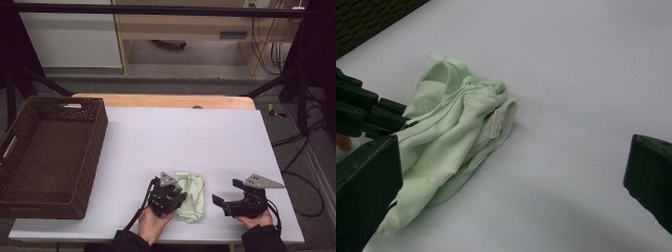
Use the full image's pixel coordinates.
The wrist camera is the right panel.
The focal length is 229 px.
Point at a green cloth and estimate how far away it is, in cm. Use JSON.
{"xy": [448, 152], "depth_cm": 14.7}
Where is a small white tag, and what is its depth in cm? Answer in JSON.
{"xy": [497, 122], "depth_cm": 15.6}
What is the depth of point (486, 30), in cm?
30.2
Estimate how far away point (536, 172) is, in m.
0.15
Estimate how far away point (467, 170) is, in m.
0.16
